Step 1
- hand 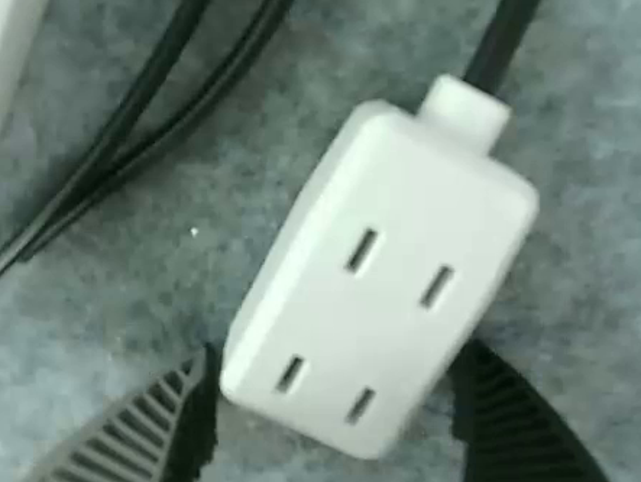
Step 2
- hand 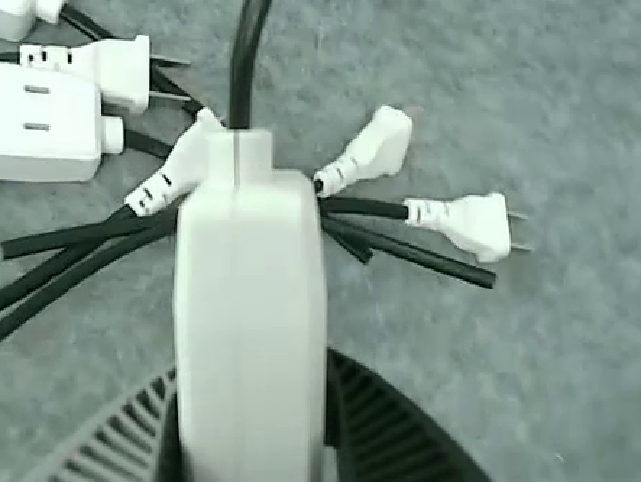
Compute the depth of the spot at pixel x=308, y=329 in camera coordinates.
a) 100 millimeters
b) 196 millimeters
a)
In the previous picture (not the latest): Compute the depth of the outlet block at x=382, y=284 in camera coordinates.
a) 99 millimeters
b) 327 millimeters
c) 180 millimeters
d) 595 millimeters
a)
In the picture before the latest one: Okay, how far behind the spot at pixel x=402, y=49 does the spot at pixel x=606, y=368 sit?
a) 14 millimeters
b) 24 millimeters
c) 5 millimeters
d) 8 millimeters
b)
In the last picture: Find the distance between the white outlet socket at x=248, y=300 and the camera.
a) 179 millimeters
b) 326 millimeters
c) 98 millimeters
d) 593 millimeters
c)
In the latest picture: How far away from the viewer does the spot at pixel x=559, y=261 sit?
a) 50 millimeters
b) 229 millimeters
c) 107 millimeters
b)
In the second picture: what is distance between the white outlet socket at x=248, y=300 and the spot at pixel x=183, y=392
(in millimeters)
18 millimeters.
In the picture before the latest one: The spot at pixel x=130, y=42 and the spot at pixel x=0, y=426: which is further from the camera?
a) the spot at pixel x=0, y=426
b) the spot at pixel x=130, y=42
a)
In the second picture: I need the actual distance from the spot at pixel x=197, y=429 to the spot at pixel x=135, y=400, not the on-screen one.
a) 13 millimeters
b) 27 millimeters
a)
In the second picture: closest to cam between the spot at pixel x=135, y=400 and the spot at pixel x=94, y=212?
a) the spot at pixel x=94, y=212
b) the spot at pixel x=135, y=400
b)
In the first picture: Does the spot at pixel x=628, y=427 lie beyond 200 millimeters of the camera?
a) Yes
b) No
b)
